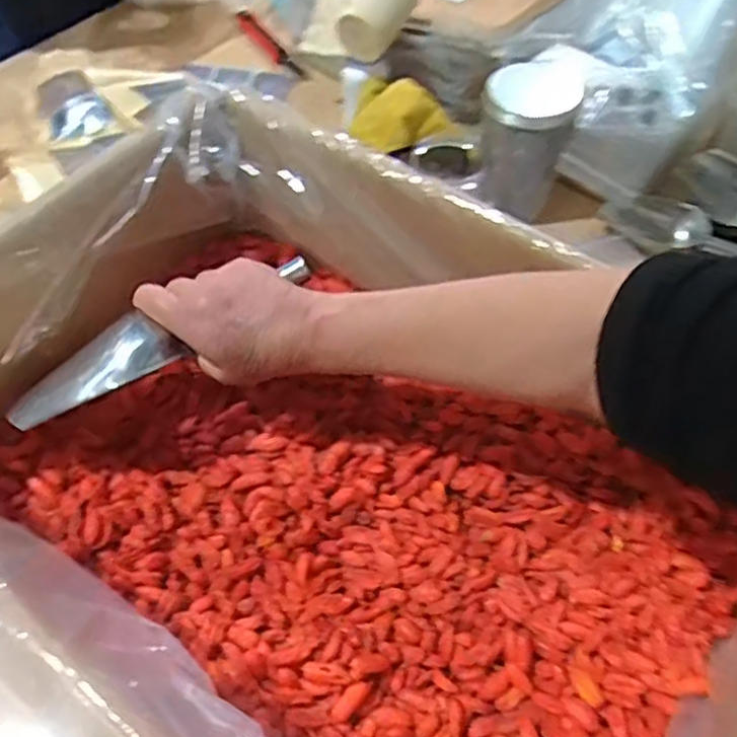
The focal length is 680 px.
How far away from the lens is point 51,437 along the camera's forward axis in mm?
526

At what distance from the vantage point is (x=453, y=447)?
0.511 m

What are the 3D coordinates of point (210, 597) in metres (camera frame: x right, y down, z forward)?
(-0.108, 0.157, 0.452)

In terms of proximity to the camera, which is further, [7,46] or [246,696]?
[7,46]

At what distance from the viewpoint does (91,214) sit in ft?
1.649

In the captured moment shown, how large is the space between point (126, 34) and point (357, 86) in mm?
474

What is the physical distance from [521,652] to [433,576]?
0.075 m

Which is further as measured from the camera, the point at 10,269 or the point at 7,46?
the point at 7,46

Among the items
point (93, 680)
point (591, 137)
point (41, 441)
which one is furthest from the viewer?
point (591, 137)

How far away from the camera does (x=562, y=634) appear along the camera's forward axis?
1.373 feet

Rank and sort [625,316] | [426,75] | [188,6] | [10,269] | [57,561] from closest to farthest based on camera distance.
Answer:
[625,316] < [57,561] < [10,269] < [426,75] < [188,6]

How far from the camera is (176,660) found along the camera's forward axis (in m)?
0.311

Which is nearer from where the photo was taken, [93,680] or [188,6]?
[93,680]

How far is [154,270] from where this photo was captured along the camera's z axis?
1.852 ft

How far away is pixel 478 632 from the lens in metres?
0.435

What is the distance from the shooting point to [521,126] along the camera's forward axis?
0.739 meters

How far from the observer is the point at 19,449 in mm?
503

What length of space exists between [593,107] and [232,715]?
68.7 centimetres

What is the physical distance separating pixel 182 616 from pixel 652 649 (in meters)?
0.290

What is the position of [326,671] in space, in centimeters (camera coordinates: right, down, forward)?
(-2.6, 18.7, 40.4)

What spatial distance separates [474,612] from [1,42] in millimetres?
1208

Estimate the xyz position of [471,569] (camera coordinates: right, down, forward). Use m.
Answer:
(0.072, 0.140, 0.464)

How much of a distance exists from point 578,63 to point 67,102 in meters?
0.655
